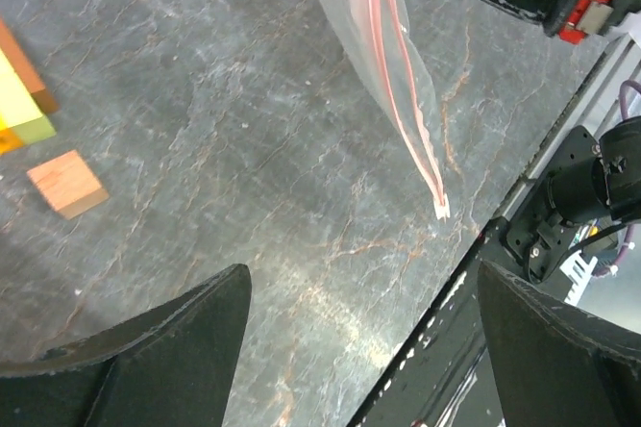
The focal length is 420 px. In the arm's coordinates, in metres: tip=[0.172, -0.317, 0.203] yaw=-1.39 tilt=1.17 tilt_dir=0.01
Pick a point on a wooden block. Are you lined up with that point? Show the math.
Wooden block: at (67, 182)
Where the gripper would land if lowered straight down: (271, 304)
Gap right in the picture ≈ -0.137 m
Gap up in the picture ≈ 0.071 m
Picture right, in the arm's axes = (cos(yaw), sin(yaw)) = (cos(-1.39), sin(-1.39)) = (0.180, -0.984)
Picture up, in the arm's axes = (-sin(yaw), cos(yaw)) = (0.984, 0.180)
Move = gap right × picture right + gap up × picture up = -0.137 × (0.180, -0.984) + 0.071 × (0.984, 0.180) = (0.045, 0.148) m
New position = tip + move = (0.172, -0.317) + (0.045, 0.148) = (0.217, -0.169) m
Distance to move = √(0.045² + 0.148²) = 0.155 m
Lined up (within 0.02 m)? 0.155 ≥ 0.02, so no
